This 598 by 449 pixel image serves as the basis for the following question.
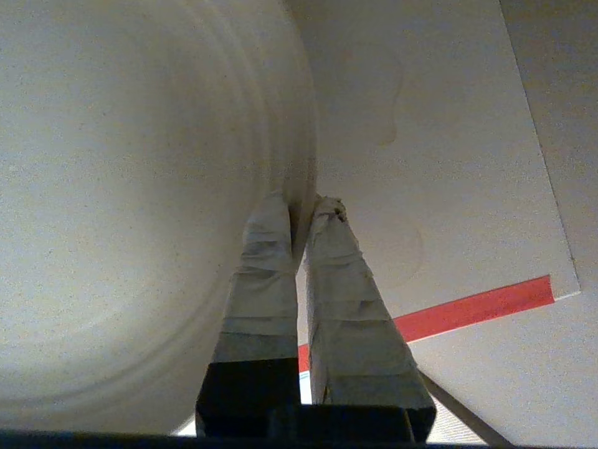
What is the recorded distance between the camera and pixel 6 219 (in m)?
0.146

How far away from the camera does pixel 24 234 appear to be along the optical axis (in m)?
0.147

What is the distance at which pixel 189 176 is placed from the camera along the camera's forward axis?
6.10 inches

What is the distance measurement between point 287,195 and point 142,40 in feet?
0.261

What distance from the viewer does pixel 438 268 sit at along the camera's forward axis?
0.504 ft

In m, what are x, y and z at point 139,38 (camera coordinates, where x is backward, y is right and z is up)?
(-0.145, -0.059, 0.069)

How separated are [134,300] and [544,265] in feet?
0.516

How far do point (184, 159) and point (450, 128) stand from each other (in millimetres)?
102

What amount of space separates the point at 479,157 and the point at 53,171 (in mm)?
163

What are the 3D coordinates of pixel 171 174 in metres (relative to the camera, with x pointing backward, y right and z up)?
(-0.155, -0.050, 0.020)

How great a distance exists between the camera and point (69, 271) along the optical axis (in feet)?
0.492

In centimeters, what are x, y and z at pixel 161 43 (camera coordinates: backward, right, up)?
(-14.5, -5.1, 6.7)

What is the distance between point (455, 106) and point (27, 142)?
0.535 ft

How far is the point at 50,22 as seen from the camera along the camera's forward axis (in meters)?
0.140

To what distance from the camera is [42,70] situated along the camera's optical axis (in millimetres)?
142

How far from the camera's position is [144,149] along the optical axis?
0.153 metres

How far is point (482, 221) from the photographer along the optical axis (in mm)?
156

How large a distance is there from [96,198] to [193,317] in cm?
6.0
